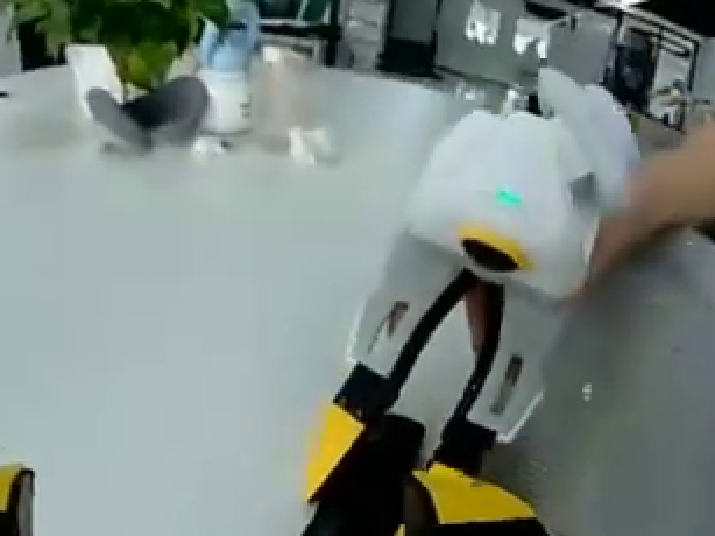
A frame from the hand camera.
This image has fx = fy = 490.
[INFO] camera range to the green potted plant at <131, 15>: 552mm.
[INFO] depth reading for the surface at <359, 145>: 790mm.
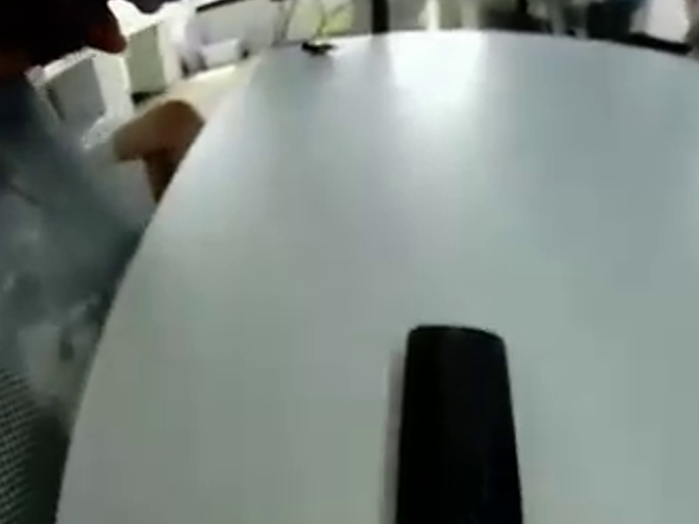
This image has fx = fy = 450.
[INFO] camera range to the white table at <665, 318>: 165mm.
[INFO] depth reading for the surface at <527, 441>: 134mm.
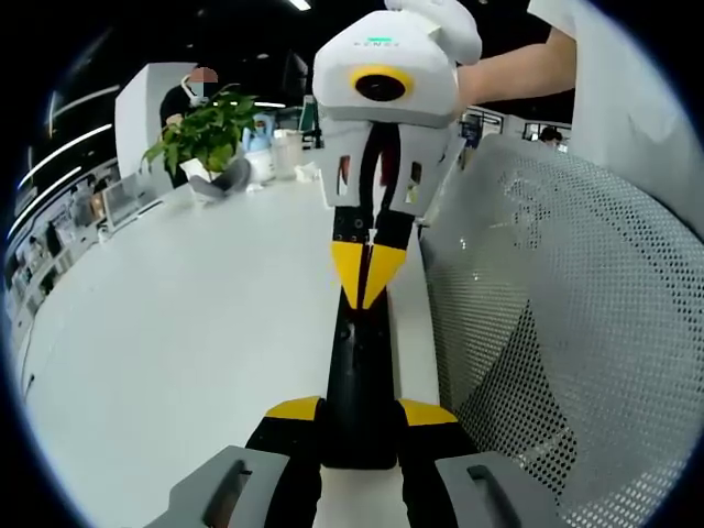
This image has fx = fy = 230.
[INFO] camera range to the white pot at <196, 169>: 456mm.
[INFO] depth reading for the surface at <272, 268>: 236mm.
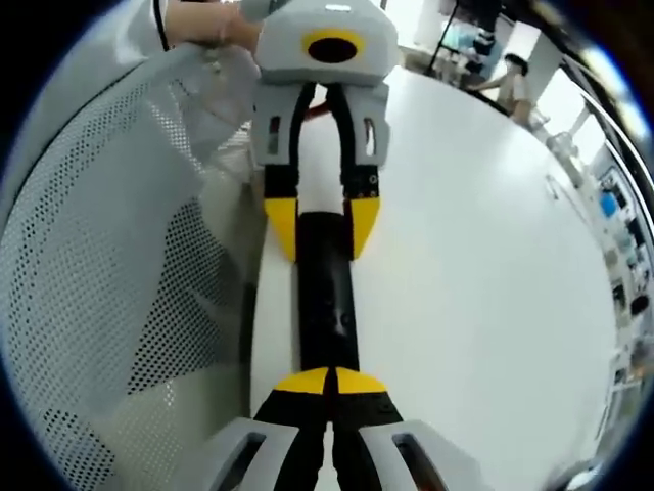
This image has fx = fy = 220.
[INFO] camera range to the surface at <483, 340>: 147mm.
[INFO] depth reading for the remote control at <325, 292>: 138mm.
